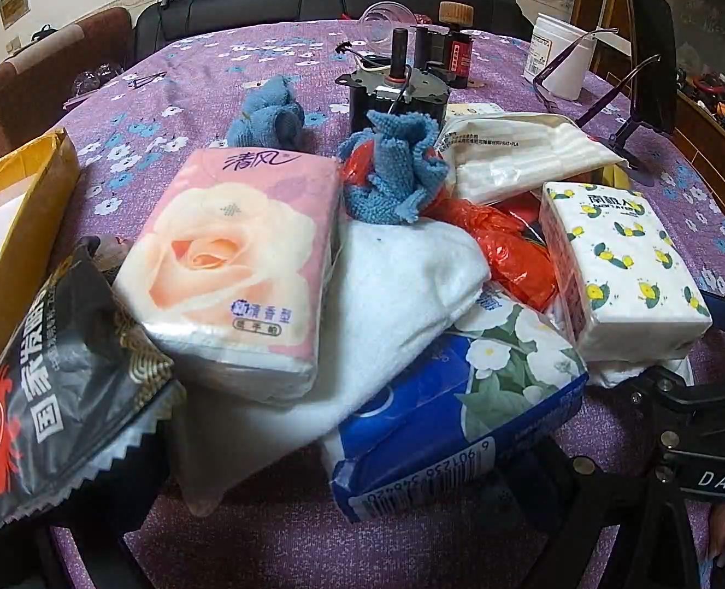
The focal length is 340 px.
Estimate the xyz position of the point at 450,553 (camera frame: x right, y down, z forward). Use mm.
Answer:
(31, 84, 83)

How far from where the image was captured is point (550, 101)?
30.4 cm

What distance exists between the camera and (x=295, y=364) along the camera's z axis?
0.214 feet

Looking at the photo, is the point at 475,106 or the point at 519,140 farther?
the point at 475,106

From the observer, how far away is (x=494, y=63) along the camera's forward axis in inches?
14.86

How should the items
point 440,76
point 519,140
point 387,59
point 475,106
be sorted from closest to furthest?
point 519,140 → point 387,59 → point 475,106 → point 440,76

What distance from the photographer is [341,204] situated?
0.101 meters

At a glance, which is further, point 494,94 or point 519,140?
point 494,94

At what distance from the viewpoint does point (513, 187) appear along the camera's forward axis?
0.140 meters

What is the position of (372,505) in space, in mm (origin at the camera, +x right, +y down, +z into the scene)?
(3, 48, 65)

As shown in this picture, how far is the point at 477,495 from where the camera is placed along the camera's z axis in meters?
0.095

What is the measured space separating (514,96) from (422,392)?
0.357 m

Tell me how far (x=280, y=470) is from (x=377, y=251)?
0.250 ft

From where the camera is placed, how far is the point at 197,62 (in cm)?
34.9

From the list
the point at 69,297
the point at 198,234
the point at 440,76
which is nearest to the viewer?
the point at 69,297

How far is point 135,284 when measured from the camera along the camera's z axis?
0.066 m

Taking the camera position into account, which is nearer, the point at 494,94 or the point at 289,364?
the point at 289,364

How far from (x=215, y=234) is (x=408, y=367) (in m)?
0.059

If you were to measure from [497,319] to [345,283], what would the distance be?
0.044 m

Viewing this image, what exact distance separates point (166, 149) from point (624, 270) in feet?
0.910

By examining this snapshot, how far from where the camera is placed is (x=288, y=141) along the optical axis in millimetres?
177

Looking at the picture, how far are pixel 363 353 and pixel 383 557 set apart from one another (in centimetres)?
6.9

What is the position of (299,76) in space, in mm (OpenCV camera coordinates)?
(-61, -224, 289)
